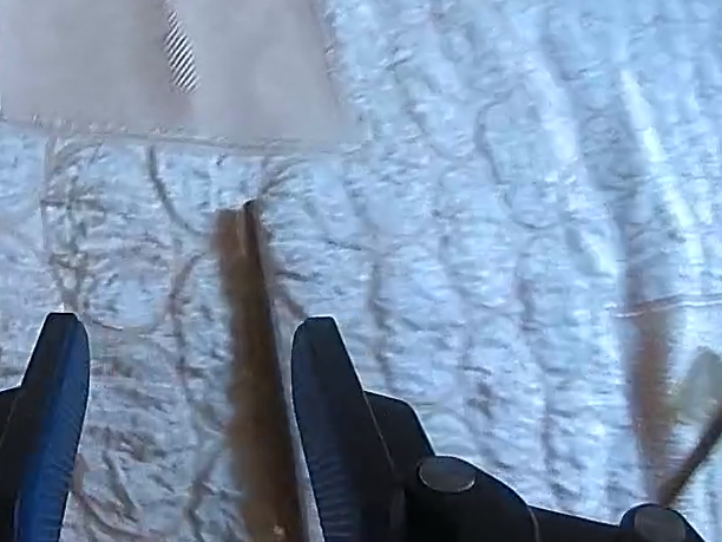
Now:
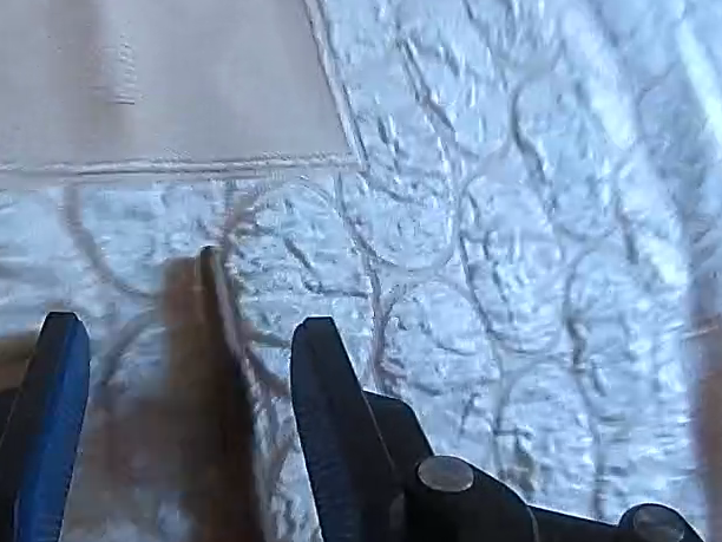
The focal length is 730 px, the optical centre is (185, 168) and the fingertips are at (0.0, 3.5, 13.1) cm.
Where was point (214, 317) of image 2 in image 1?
[254, 252]
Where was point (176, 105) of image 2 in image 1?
[225, 97]
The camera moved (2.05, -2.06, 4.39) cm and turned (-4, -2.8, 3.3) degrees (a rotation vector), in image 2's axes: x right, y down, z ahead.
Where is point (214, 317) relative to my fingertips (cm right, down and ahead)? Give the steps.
Match in image 1: (254, 252)
Lens distortion: small
With the camera's turn undone = (254, 252) rotated by (4, 2.8, -3.3) degrees = (293, 196)
Disparity in y = 196 − 317 = -121 px
Pixels from centre = 196 − 168 = 28 px
Depth = (focal length × move down − pixels from centre × move ahead) ÷ disparity = (730 × (-2.06) − 28 × 4.39) ÷ (-121) = (-1503.8 − 122.92) ÷ (-121) = -1626.72 ÷ (-121) = 13.4 cm
Right of the camera = (x − centre x) × depth ÷ focal length = (214 − 185) × 13.4 ÷ 730 = 0.5 cm
Down from the camera = (y − centre y) × depth ÷ focal length = (317 − 168) × 13.4 ÷ 730 = 2.7 cm
From the fingertips = (right, down, depth) − fingertips = (0.5, 2.7, 13.4) − (0.0, 3.5, 13.1) = (0.5, -0.8, 0.3) cm
Is that point where the fingertips would close? maybe
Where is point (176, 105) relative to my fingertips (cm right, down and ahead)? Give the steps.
Match in image 1: (225, 97)
Lens distortion: small
With the camera's turn undone = (225, 97) rotated by (4, 2.8, -3.3) degrees = (256, 42)
Disparity in x = 256 − 176 = 80 px
Pixels from centre = 256 − 185 = 71 px
Depth = (focal length × move right − pixels from centre × move ahead) ÷ disparity = (730 × 2.05 − 71 × 4.39) ÷ 80 = (1496.5 − 311.69) ÷ 80 = 1184.81 ÷ 80 = 14.8 cm
Right of the camera = (x − centre x) × depth ÷ focal length = (176 − 185) × 14.8 ÷ 730 = -0.2 cm
Down from the camera = (y − centre y) × depth ÷ focal length = (105 − 168) × 14.8 ÷ 730 = -1.3 cm
From the fingertips = (right, down, depth) − fingertips = (-0.2, -1.3, 14.8) − (0.0, 3.5, 13.1) = (-0.2, -4.8, 1.7) cm
Is that point where the fingertips would close? no
